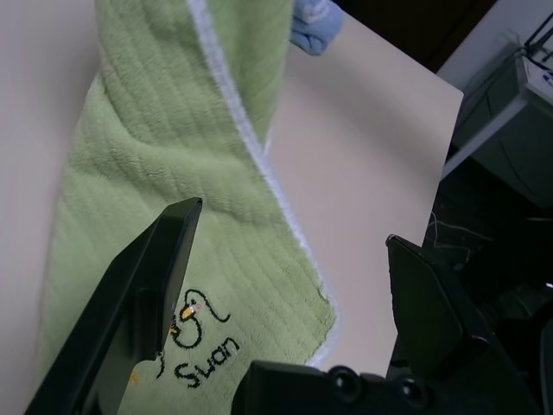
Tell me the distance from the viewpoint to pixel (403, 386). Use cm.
It's roughly 6.2 cm from the lens.
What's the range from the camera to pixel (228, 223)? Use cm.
Estimated at 23.7 cm.
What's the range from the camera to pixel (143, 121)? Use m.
Around 0.233 m.
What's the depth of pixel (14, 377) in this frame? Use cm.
15.1 cm.
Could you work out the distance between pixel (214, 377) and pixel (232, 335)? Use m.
approx 0.025 m
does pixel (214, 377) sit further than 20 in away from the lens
Nope.
